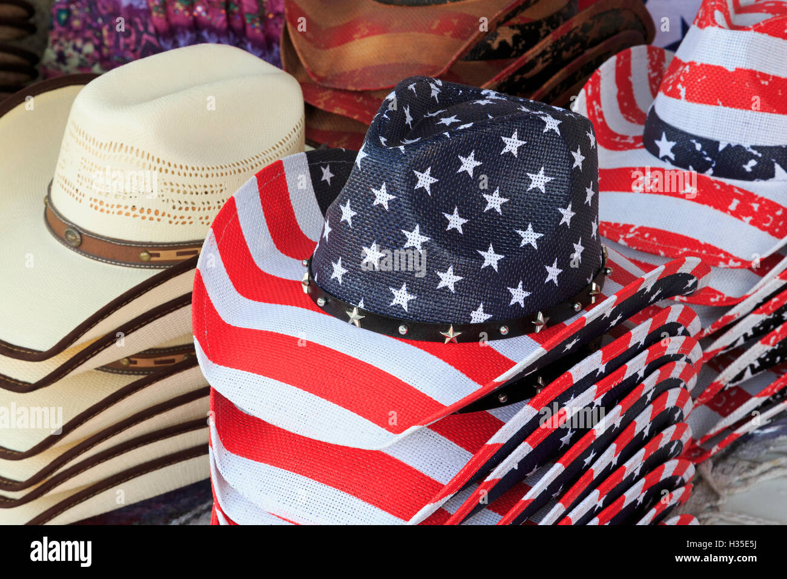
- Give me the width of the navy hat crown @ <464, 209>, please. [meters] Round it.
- about 0.19 m
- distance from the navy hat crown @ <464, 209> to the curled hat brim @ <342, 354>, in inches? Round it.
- about 5 in
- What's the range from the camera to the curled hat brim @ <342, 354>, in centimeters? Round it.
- about 75 cm
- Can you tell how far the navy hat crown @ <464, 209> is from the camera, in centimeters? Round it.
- about 73 cm
